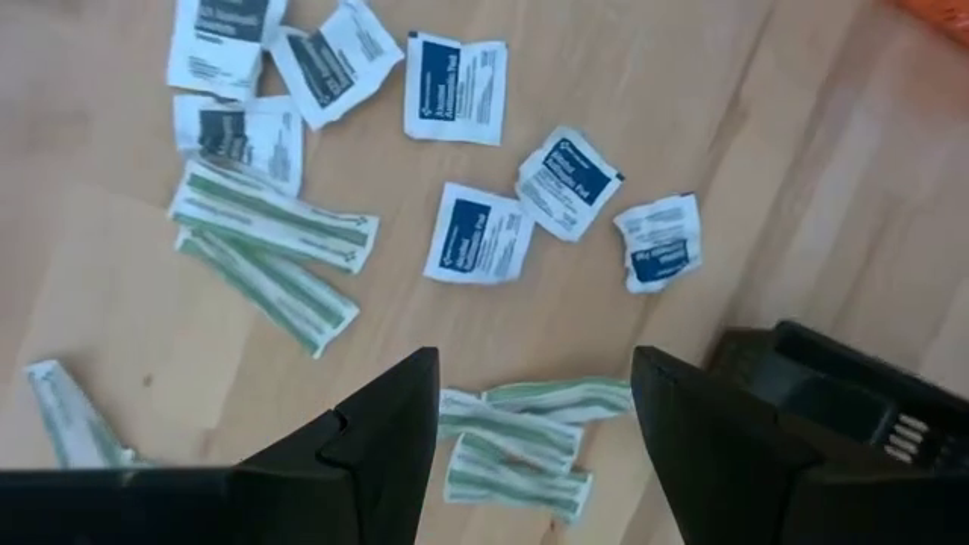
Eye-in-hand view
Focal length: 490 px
forward reach from the jaw tips to the small white packet at (456, 70): 158 mm
the small white packet at (456, 70) above/below tool axis (wrist cam): up: 69 mm
gripper lateral delta to the small white packet at (456, 70): left: 26 mm
